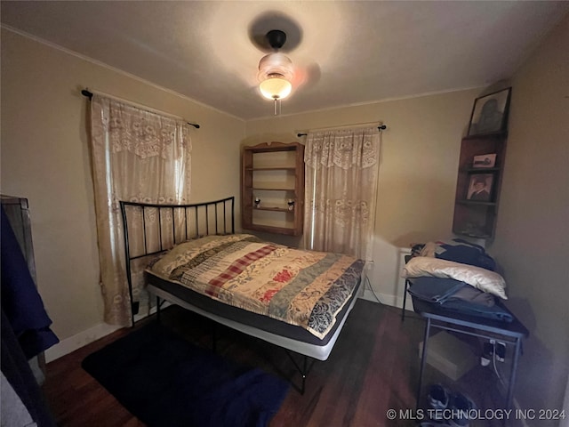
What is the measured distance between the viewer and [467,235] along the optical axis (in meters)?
2.04

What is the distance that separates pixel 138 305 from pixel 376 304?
2.66 metres

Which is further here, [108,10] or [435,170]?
[435,170]

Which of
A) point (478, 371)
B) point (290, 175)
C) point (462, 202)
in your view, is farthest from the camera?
point (290, 175)

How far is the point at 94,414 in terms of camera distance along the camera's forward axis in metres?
1.35

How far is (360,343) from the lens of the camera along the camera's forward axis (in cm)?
202

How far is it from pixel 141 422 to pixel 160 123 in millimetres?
2393

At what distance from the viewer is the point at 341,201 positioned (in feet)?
9.02

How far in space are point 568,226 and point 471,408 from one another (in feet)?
3.71

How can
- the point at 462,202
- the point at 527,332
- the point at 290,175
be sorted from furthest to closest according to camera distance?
1. the point at 290,175
2. the point at 462,202
3. the point at 527,332

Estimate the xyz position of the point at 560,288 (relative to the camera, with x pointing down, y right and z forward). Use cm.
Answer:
(37, 135, 107)

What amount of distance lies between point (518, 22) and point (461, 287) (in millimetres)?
1586

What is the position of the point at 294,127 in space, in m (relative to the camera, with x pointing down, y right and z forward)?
(-1.20, 0.14, 3.07)

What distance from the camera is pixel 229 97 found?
2.50m

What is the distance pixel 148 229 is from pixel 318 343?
76.7 inches

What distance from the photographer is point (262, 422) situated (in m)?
1.27

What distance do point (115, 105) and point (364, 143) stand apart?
2484 mm

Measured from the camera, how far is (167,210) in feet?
7.89

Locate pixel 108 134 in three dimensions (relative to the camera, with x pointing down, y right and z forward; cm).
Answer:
(-67, -151, 187)

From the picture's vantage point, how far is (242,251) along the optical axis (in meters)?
2.20

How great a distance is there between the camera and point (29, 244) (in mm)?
1062

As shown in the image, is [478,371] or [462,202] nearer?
[478,371]

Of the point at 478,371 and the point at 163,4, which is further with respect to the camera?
the point at 478,371
